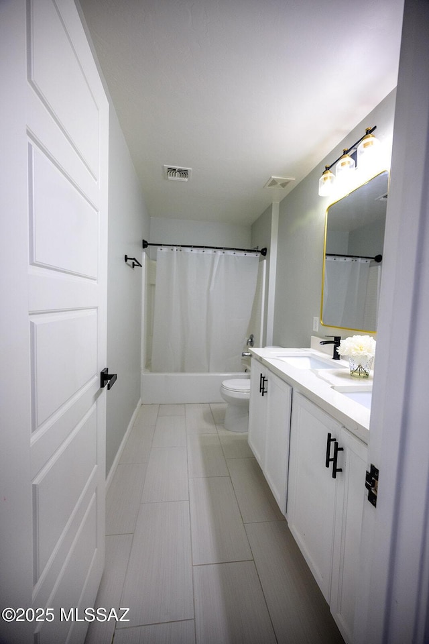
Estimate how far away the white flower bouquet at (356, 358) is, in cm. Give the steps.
Edge pixels: (356, 335), (356, 376)
Physical size ≈ 20.3 cm
Size in the image = 376 - 335 = 41 px
Focal length ≈ 250 px
Distance = focal length × physical size / size in the image = 250 × 20.3 / 41 = 123.8 cm
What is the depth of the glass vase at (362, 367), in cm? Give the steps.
Edge pixels: (349, 367), (373, 367)
Physical size ≈ 12.1 cm
Size in the image = 373 - 349 = 24 px
Distance = focal length × physical size / size in the image = 250 × 12.1 / 24 = 126.0 cm
